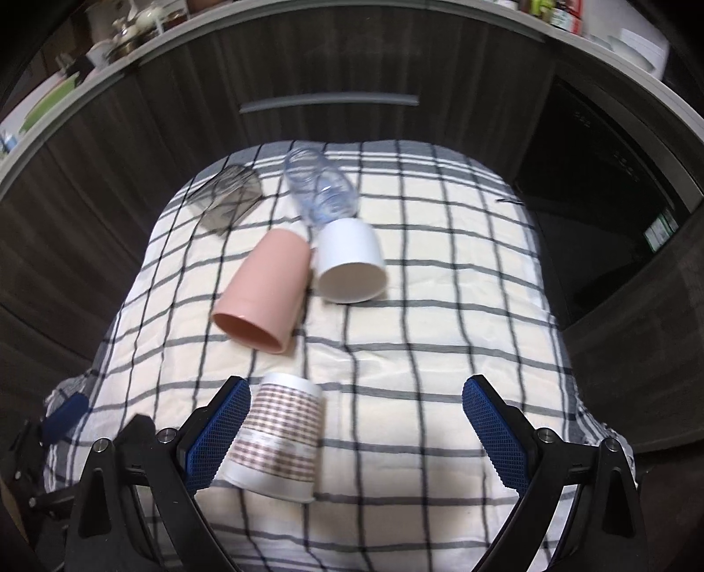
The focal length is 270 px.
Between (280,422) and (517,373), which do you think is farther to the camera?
(517,373)

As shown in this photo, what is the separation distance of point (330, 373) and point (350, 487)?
0.360ft

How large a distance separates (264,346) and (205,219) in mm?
234

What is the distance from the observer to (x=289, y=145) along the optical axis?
1.420 feet

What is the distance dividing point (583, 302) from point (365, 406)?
62.9 centimetres

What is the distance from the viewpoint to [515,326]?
26.4 cm

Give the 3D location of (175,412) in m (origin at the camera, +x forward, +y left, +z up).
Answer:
(0.226, 0.194, -0.118)

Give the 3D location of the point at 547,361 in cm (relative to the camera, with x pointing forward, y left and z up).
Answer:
(24.3, -21.4, -6.5)

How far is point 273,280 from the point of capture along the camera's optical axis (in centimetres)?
22.6

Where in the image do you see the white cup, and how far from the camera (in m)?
(349,266), 0.230 m

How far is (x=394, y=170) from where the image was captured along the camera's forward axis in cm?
38.2

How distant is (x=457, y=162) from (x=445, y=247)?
20.4 cm

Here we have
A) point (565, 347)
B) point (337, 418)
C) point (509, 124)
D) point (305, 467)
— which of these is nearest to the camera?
point (305, 467)

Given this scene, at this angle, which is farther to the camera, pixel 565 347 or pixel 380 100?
pixel 380 100

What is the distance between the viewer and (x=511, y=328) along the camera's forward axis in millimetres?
263

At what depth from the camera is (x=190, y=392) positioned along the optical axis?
0.778 feet

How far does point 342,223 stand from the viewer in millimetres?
255

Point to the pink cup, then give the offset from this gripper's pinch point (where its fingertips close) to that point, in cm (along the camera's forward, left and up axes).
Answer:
(263, 290), offset (8.8, 7.8, 4.7)

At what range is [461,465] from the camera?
0.667ft
